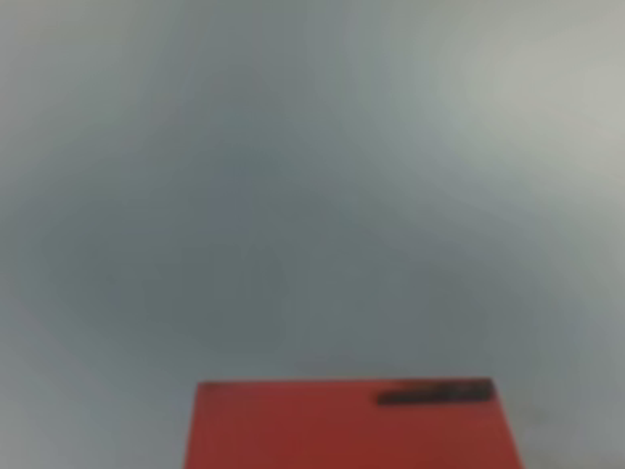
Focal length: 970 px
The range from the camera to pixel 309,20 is 0.198m.
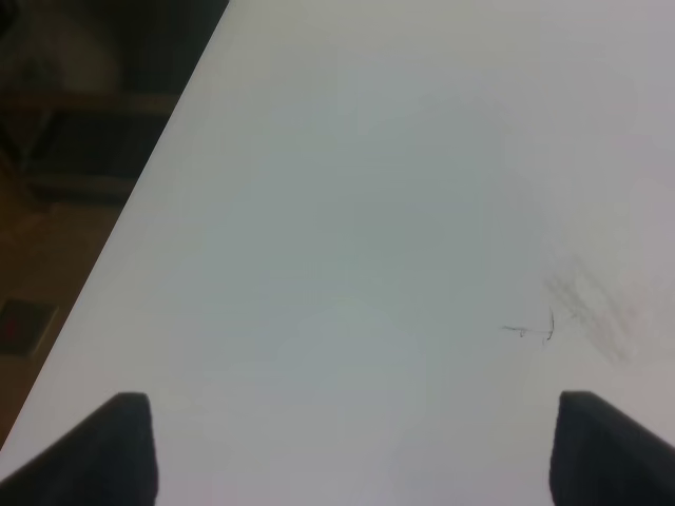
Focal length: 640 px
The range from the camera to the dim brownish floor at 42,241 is 1.556m.
